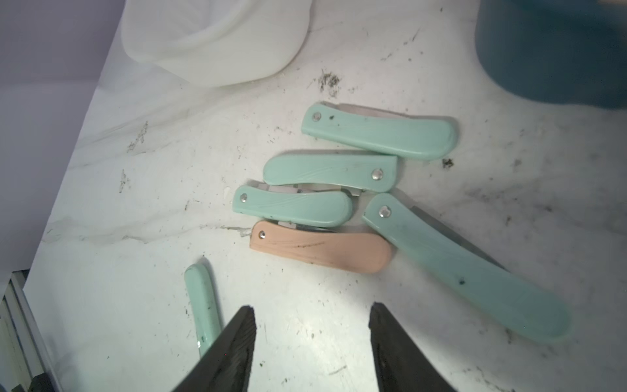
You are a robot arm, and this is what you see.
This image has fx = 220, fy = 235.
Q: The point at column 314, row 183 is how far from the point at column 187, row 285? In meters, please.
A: Estimated: 0.14 meters.
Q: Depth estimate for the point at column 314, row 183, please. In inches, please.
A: I'd estimate 6 inches.
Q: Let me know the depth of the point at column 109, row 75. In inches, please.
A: That's 13 inches.
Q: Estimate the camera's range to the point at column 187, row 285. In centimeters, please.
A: 19 centimeters, roughly.
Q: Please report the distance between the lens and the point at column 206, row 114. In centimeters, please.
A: Approximately 23 centimeters.
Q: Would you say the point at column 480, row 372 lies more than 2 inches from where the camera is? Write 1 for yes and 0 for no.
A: 1
